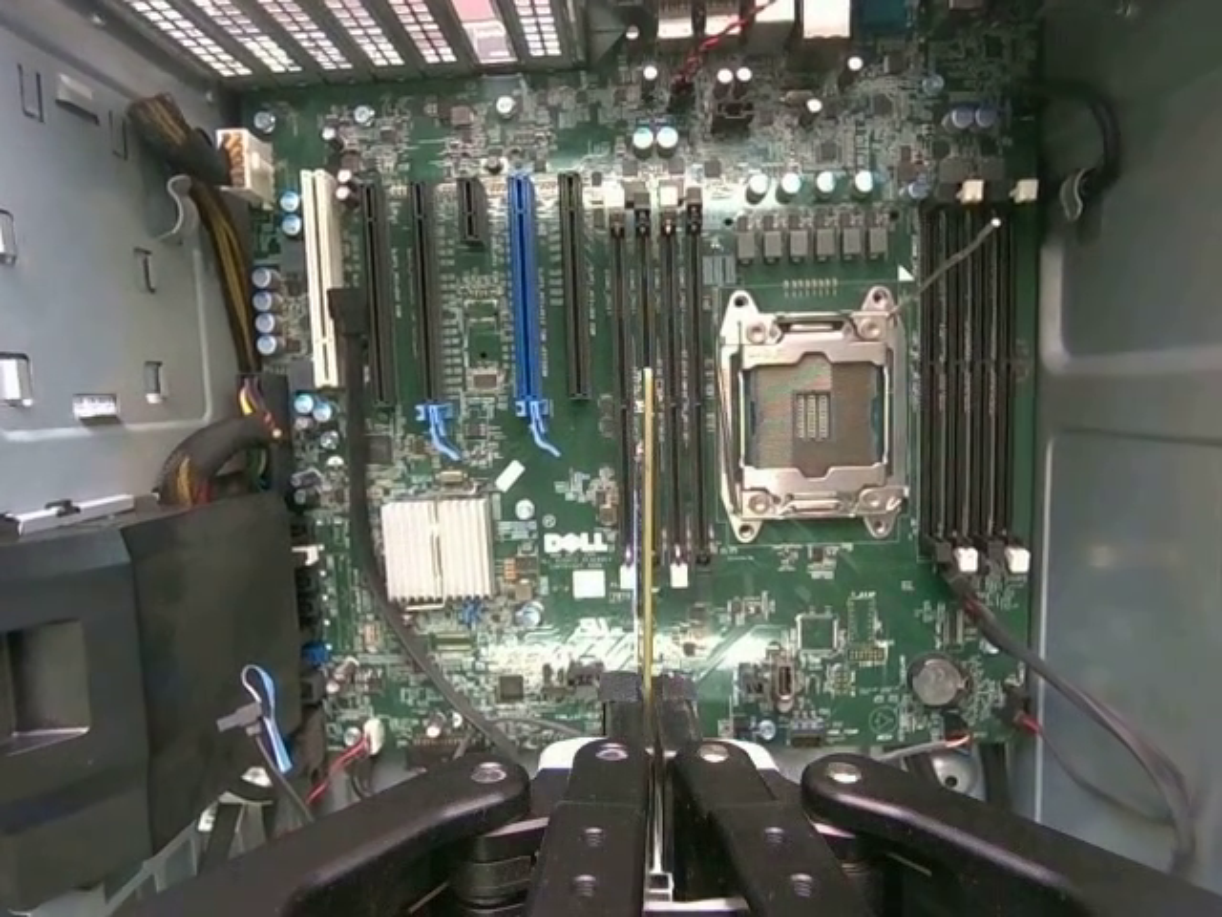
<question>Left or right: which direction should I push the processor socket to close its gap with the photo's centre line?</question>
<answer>left</answer>
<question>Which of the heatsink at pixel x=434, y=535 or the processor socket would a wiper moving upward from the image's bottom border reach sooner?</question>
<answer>the heatsink</answer>
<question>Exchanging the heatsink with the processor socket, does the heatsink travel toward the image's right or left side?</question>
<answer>right</answer>
